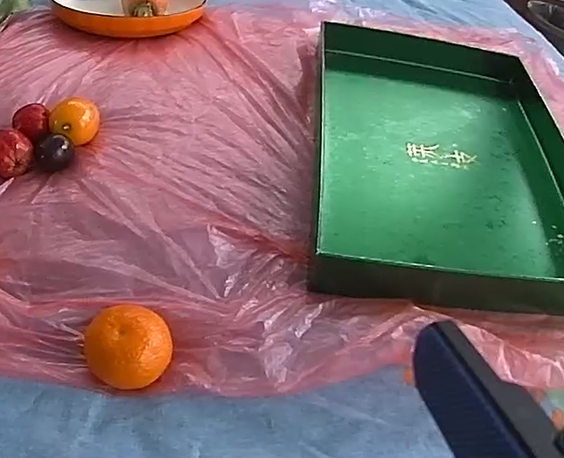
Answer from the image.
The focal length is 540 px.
Is the surface at (13, 60) nearer to the point the photo was taken from than the surface at (276, 43)? Answer: yes
depth from camera for the surface at (356, 171)
Use a full sentence. Answer: Relative to the camera, the surface at (356, 171) sits at a depth of 398 millimeters.
What's the distance between the surface at (276, 43) and the surface at (124, 94)? Use a full sentence. Answer: The actual distance between the surface at (276, 43) and the surface at (124, 94) is close to 165 millimeters.
What distance separates the surface at (237, 439) from the camera? Use a full sentence. Answer: Measured from the camera, the surface at (237, 439) is 255 millimeters away.
Find the depth of the surface at (278, 63). Use a full sentence. Answer: Measured from the camera, the surface at (278, 63) is 474 millimeters away.
